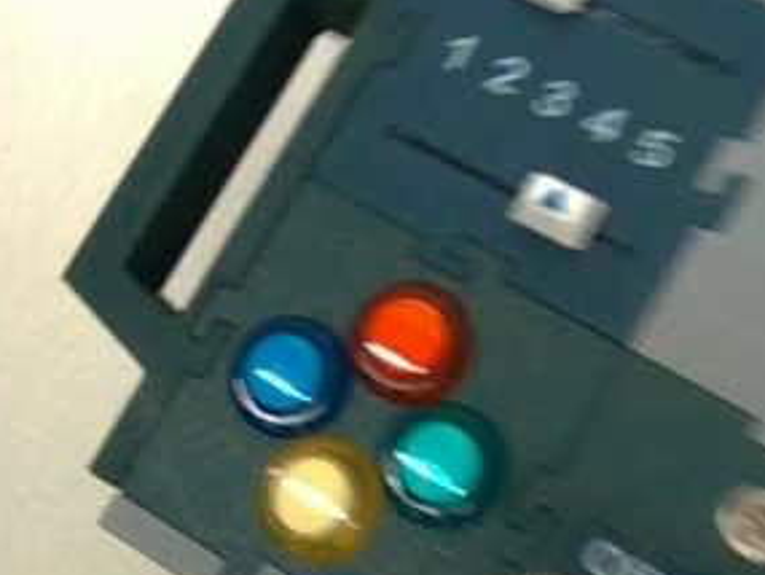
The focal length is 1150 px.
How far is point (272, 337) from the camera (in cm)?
29.2
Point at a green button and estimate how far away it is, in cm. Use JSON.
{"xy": [441, 466], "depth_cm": 27.9}
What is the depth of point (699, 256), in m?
0.289
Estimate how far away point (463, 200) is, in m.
0.299
